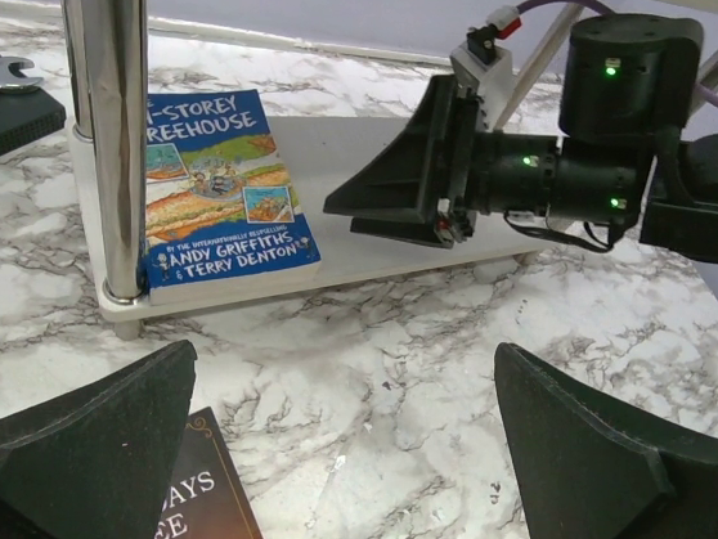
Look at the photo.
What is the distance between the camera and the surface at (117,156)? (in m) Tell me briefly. The surface at (117,156) sits about 0.258 meters away.
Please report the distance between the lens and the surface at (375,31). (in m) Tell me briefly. Roughly 0.782 meters.
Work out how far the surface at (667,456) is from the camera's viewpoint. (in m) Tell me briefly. Approximately 0.066 meters.
